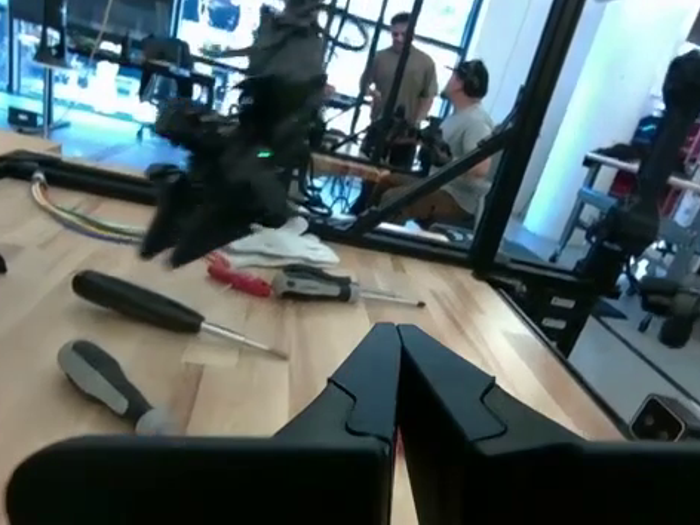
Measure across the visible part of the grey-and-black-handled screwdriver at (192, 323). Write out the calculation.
True size ≈ 19.2 cm
Endpoints: (73, 278), (282, 358)
Apparent size = √((282 - 73)² + (358 - 278)²) = 224 px
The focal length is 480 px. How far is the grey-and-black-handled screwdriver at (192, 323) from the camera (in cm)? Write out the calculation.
Depth = focal length × true size / apparent size = 480 × 19.2 / 224 = 41.1 cm
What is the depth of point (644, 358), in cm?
262.0
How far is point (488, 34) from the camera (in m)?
3.906
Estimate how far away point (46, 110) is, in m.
3.508
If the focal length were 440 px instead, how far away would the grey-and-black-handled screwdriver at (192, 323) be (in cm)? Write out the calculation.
Depth = focal length × true size / apparent size = 440 × 19.2 / 224 = 37.7 cm
